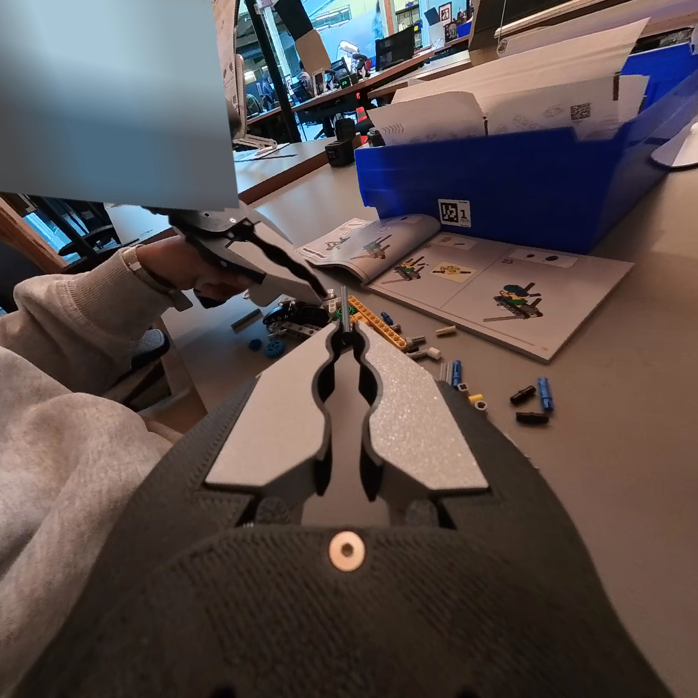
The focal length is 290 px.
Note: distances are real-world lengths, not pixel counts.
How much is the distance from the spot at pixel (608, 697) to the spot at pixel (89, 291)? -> 393 mm
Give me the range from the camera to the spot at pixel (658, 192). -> 296 mm
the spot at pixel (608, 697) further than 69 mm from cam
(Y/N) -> N
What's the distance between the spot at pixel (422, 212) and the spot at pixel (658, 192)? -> 232 mm
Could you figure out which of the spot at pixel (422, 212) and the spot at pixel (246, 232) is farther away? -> the spot at pixel (422, 212)
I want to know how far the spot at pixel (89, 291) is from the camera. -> 286 mm
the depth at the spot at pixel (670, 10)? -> 249 mm
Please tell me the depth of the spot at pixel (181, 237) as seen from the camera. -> 288 mm
